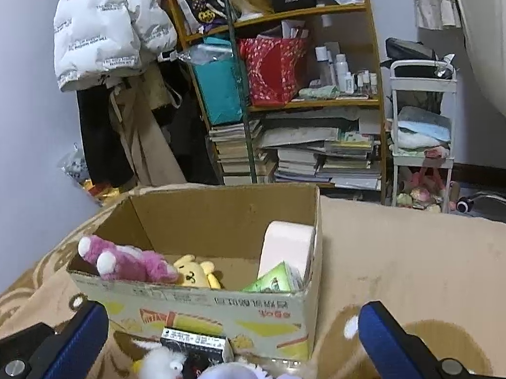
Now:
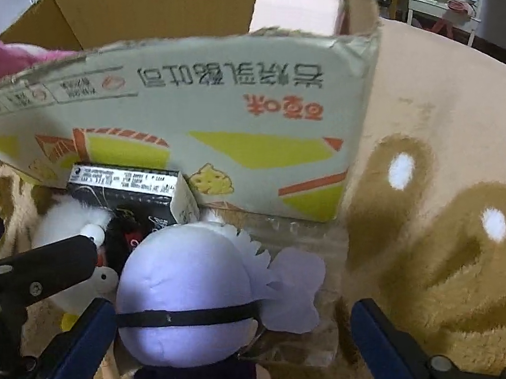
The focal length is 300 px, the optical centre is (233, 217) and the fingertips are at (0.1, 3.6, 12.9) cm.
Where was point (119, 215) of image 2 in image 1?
[191, 356]
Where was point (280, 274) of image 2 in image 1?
out of view
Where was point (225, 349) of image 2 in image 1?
out of view
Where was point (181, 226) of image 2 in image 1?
[226, 364]
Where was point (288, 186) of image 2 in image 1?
[280, 343]
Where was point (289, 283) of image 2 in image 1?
out of view
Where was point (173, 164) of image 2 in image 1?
[223, 333]
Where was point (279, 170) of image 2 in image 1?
[276, 337]
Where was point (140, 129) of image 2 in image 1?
[209, 317]
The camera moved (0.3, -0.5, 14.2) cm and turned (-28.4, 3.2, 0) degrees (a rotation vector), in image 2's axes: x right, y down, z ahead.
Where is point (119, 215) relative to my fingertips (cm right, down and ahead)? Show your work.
In image 1: (191, 356)
Lens distortion: significant, but it mostly cancels in the depth
Corrected for the turn = (191, 356) rotated by (28.4, -3.2, 0) degrees = (178, 199)
Disparity in x = 178 - 119 = 59 px
Pixels from centre = 178 - 233 = -55 px
Depth = (focal length * move right - pixels from centre * move ahead) / disparity = (300 * 0.3 - (-55) * 14.2) / 59 = (90 - (-781)) / 59 = 871 / 59 = 14.8 cm
Right of the camera ~ -5.9 cm
Down from the camera ~ -0.1 cm
Offset = (right, down, depth) - fingertips = (-5.9, -0.1, 14.8) - (0.1, 3.6, 12.9) = (-6.0, -3.7, 1.9) cm
Is that point where the fingertips would close? no
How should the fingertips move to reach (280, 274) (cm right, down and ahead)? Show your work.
In image 1: out of view, so can't triangulate
Depth ~ 13.6 cm
Right of the camera = (x - centre x) * depth / focal length = (280 - 233) * 13.6 / 300 = 2.1 cm
Down from the camera = (y - centre y) * depth / focal length = (274 - 217) * 13.6 / 300 = 2.6 cm
Offset = (right, down, depth) - fingertips = (2.1, 2.6, 13.6) - (0.1, 3.6, 12.9) = (2.0, -1.0, 0.7) cm
Is that point where the fingertips would close? maybe
